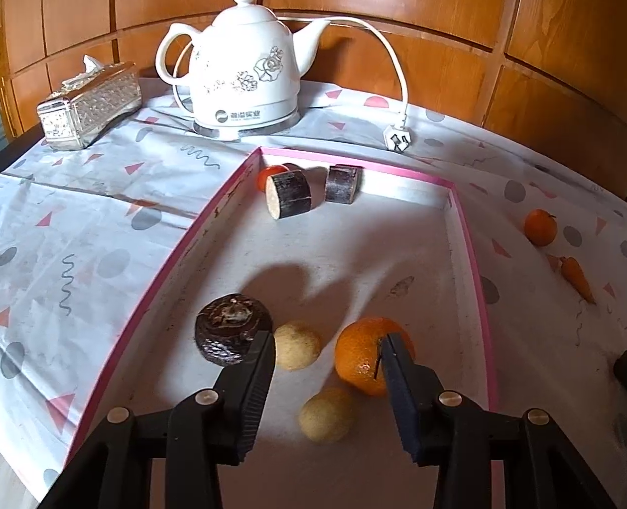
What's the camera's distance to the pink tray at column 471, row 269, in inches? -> 7.2in
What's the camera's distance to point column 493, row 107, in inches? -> 15.0in
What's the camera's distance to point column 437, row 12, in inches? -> 12.2in
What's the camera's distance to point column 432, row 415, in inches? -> 2.7in
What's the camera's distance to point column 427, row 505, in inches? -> 4.0in
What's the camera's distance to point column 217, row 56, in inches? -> 11.2in
